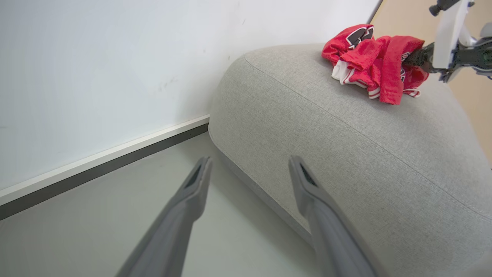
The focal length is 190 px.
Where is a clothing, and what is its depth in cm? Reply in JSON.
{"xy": [366, 59], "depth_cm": 29.8}
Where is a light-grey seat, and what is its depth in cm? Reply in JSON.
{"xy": [395, 159], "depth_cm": 26.6}
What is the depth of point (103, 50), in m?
0.31
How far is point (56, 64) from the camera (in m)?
0.28
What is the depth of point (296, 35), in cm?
71.8
